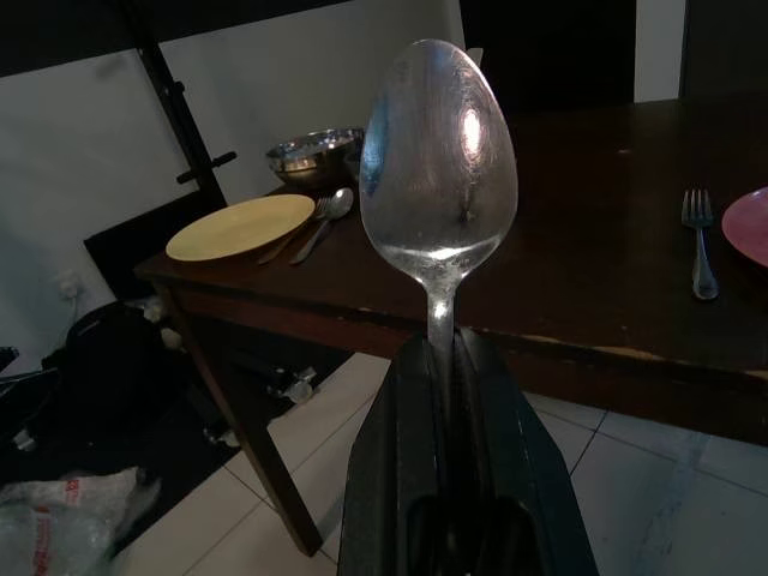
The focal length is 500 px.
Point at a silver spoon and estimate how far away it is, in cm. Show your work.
Pixel: (438, 174)
Edges: (365, 226), (509, 226)
Size in the image = 509 - 365 = 144 px
Physical size ~ 3.9 cm
Depth = focal length * physical size / size in the image = 500 * 3.9 / 144 = 13.5 cm
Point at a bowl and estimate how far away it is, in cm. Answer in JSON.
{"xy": [307, 162], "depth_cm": 79.1}
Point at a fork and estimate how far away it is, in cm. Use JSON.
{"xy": [697, 209], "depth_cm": 44.8}
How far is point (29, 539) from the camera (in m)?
0.99
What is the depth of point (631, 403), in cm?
32.7
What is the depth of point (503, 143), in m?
0.13
